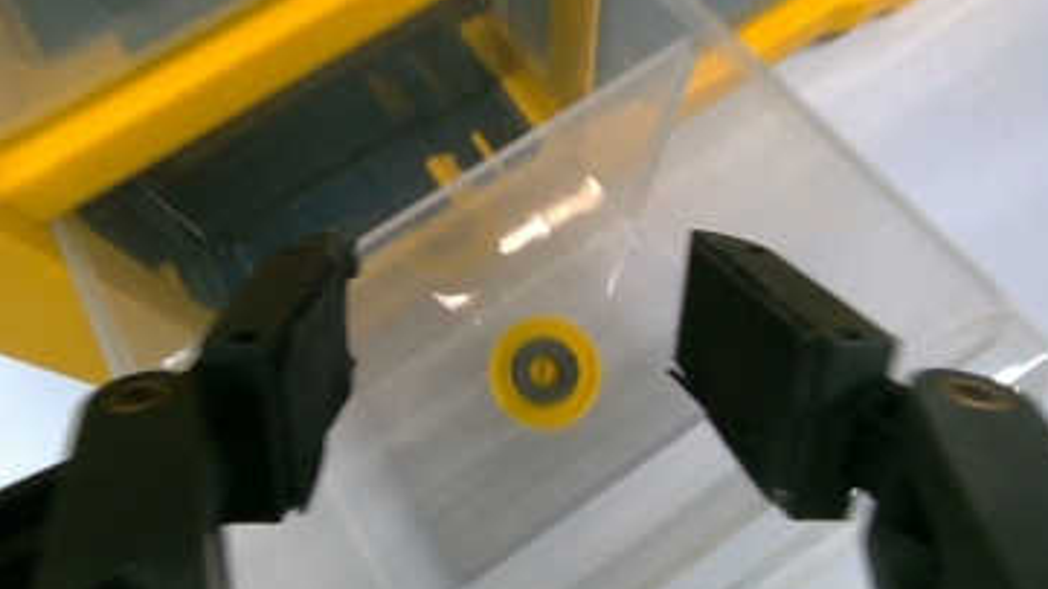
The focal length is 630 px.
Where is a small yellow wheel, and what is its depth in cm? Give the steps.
Location: (544, 358)
Edges: (489, 372), (599, 372)
Apparent size = 599 - 489 = 110 px
Real size ≈ 3.0 cm
Depth = focal length × real size / apparent size = 630 × 3.0 / 110 = 17.2 cm
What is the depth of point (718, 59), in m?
0.113
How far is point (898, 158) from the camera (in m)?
0.208
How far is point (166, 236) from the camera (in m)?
0.167
